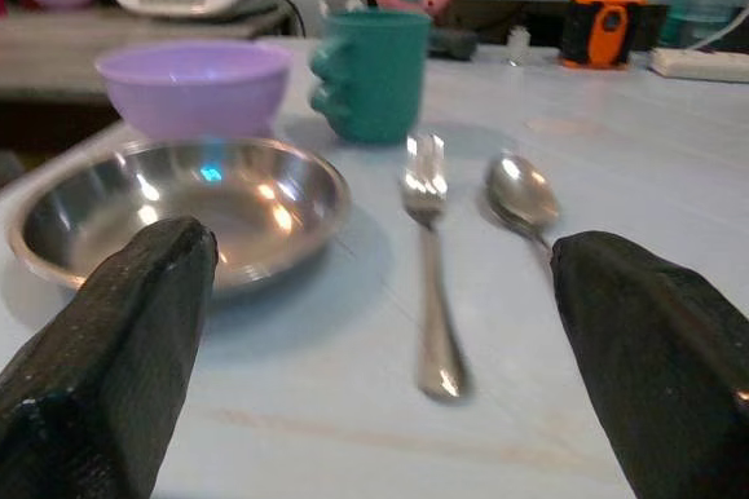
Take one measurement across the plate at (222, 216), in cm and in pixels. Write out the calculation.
True span ≈ 15.0 cm
Edge pixels: (11, 222), (346, 213)
Span in the image = √((346 - 11)² + (222 - 213)²) = 335 px
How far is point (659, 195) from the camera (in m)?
0.335
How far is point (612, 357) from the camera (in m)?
0.081
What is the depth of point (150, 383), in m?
0.069
